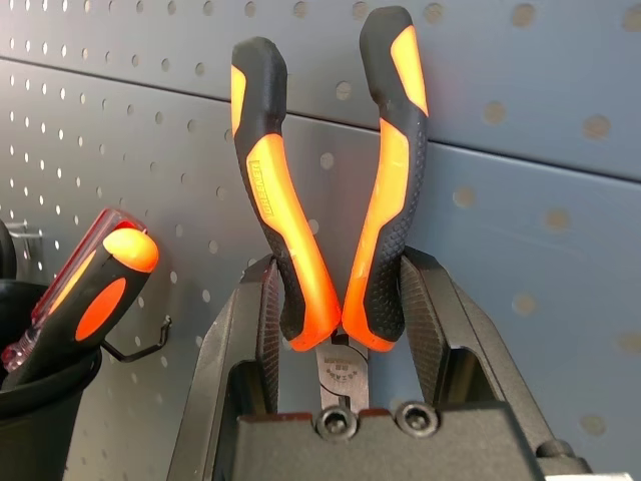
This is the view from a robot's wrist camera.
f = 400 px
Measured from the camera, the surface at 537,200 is 10.8 cm away.
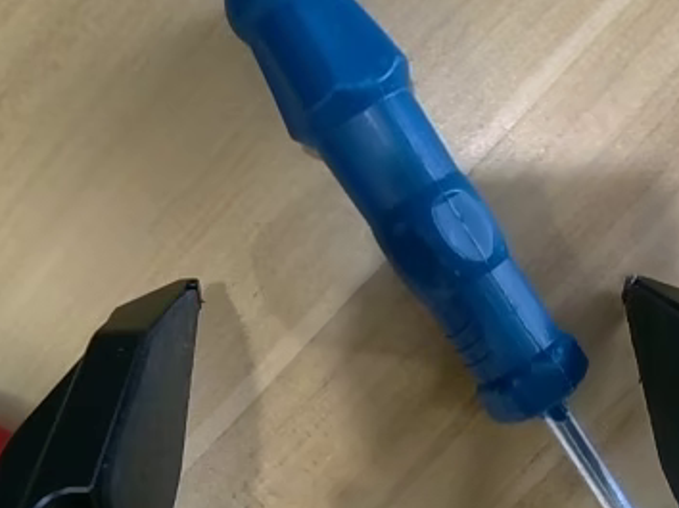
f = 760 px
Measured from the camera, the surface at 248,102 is 14.6 cm away.
